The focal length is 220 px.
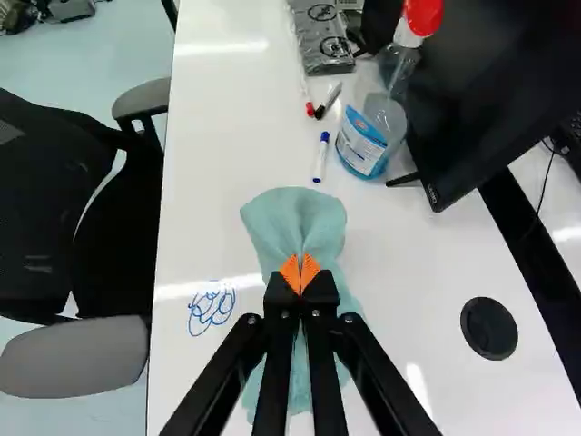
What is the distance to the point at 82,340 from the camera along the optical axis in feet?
1.01

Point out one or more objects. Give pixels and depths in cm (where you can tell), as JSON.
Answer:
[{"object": "white tabletop", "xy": [228, 137], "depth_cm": 45.7}, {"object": "towel", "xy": [296, 219]}, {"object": "monitor", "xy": [480, 90], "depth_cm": 24.6}, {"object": "spray bottle", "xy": [371, 131], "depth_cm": 32.4}, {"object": "blue-capped marker", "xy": [321, 156], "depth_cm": 42.6}]

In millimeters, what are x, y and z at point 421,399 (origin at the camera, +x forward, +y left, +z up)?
(292, -167, -235)

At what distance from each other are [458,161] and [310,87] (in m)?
0.38

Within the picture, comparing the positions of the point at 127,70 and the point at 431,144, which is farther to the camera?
the point at 127,70

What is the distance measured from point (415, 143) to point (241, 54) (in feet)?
1.63

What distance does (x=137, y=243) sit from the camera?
581 millimetres

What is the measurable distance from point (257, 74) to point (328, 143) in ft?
0.89

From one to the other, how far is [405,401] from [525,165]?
582 millimetres

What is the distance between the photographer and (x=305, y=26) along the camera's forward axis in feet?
1.86

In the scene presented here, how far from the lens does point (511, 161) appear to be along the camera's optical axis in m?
0.23

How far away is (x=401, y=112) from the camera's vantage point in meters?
0.31

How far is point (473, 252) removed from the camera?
371 mm

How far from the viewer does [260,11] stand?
2.071 ft

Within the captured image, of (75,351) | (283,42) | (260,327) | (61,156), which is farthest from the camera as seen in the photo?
(283,42)

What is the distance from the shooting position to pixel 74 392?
0.921ft

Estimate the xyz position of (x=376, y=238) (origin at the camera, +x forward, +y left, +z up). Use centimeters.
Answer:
(37.9, -13.4, -2.0)

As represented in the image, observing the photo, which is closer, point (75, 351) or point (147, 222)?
point (75, 351)
